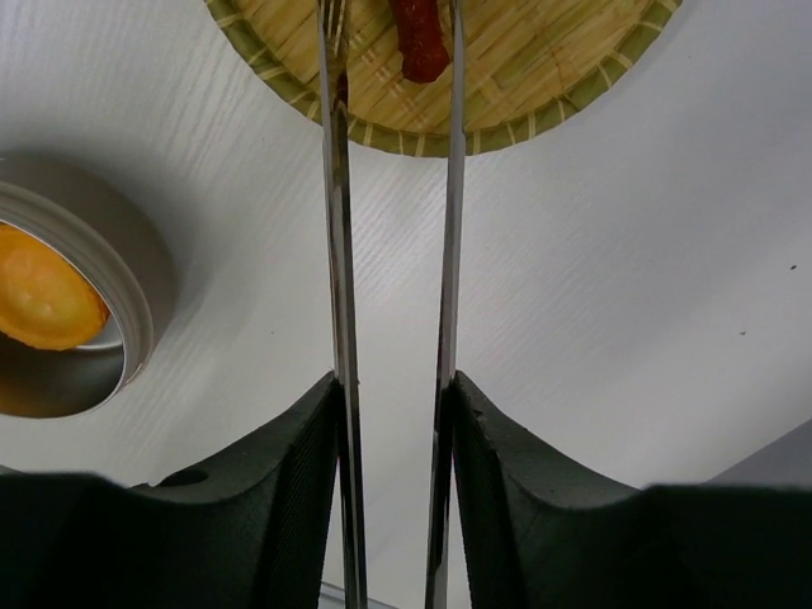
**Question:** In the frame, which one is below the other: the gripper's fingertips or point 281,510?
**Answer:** Point 281,510.

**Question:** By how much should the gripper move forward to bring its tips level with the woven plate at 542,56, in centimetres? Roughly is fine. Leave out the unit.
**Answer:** 11

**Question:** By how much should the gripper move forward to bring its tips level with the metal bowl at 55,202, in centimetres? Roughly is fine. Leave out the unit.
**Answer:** 8

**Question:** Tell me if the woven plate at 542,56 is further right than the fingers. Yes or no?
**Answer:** Yes.

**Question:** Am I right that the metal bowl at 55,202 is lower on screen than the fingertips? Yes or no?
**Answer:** No.

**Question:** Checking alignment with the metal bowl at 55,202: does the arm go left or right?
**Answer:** left

